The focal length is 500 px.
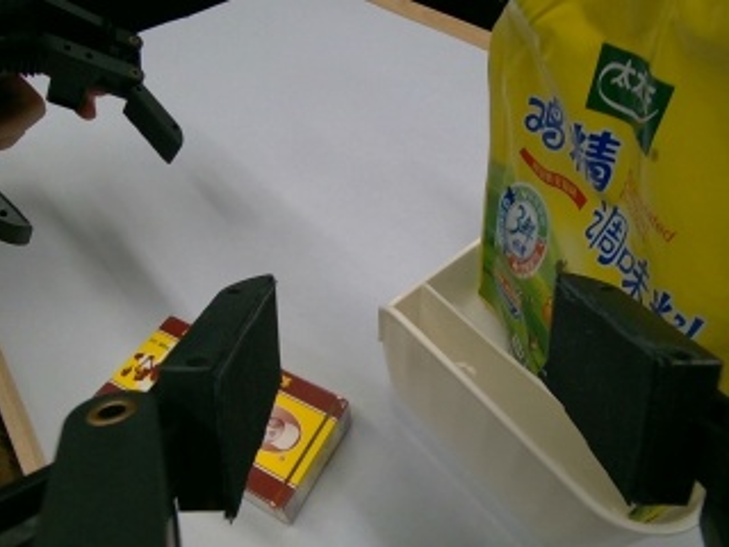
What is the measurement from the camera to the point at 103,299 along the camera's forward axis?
1.080 feet

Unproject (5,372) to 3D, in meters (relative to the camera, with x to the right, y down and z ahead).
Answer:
(-0.215, 0.059, 0.299)

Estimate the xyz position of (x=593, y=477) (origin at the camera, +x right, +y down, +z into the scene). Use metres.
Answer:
(0.101, 0.090, 0.215)

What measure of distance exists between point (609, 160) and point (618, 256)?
0.101ft

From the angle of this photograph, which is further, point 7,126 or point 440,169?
point 440,169

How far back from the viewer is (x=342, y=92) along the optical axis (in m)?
0.49

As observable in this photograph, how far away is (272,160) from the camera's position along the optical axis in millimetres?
421

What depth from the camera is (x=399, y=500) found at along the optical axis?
9.32 inches

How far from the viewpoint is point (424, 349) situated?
19.3cm

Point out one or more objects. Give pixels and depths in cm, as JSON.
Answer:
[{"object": "tray wall", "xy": [459, 386], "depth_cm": 18.5}, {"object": "yellow bag", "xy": [654, 158], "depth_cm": 12.8}, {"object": "box", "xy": [285, 441], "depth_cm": 23.4}]

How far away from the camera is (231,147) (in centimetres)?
43.7

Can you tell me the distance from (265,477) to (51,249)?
25.5cm

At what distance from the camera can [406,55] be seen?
529 mm

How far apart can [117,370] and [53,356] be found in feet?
0.15

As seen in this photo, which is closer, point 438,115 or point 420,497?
point 420,497

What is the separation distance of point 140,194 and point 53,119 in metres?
0.17

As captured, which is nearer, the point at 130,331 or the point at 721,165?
the point at 721,165

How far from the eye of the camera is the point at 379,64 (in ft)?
1.70
